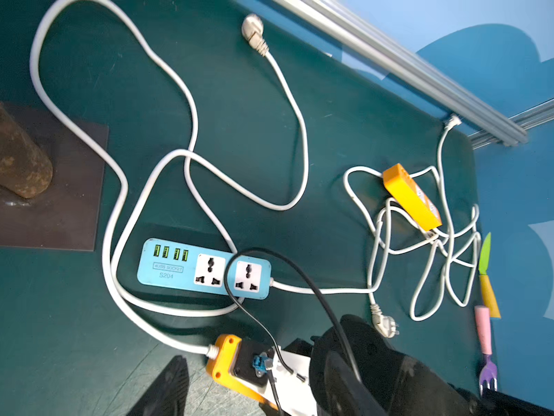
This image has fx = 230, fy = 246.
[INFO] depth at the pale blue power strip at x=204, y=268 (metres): 0.26
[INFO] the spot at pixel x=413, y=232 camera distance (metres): 0.53
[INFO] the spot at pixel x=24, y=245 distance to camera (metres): 0.21
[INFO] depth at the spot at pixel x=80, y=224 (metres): 0.24
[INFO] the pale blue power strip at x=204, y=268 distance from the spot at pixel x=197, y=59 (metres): 0.28
